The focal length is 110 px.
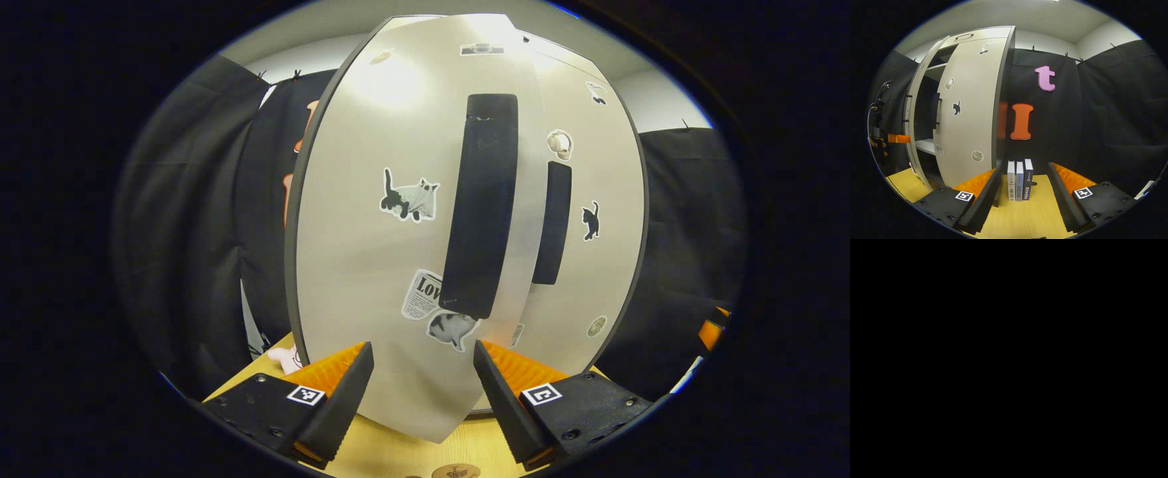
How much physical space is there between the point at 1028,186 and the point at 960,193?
49.5 centimetres

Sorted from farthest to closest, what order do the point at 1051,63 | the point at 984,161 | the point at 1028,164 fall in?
the point at 1051,63, the point at 1028,164, the point at 984,161

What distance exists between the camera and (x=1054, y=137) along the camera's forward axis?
79.9cm

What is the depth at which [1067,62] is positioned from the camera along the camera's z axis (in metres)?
0.848

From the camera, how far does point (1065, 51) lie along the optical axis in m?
0.890

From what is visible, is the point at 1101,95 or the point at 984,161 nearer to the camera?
the point at 984,161

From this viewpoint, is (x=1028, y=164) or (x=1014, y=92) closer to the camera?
(x=1028, y=164)

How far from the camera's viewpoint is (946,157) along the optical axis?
0.344m

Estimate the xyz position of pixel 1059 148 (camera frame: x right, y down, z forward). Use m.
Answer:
(0.424, 0.281, 0.786)

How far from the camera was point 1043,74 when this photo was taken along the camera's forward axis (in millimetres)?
846

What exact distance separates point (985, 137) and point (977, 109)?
10.8cm

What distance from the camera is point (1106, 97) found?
1.866ft

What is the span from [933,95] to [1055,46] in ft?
4.542

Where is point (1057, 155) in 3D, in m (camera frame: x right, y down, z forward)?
(0.407, 0.355, 0.783)

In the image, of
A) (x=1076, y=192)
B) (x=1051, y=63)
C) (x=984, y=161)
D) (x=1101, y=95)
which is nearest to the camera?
(x=1076, y=192)

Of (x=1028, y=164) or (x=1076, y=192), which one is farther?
(x=1028, y=164)

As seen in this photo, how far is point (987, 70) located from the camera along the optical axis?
0.343 m

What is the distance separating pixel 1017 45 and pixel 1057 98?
0.824 metres

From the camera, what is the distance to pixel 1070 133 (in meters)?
0.786

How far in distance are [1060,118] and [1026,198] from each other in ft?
2.404

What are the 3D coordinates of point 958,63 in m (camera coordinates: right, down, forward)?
(-0.225, -0.271, 0.354)

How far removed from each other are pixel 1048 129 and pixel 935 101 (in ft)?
2.604

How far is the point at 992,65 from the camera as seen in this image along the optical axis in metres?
0.343
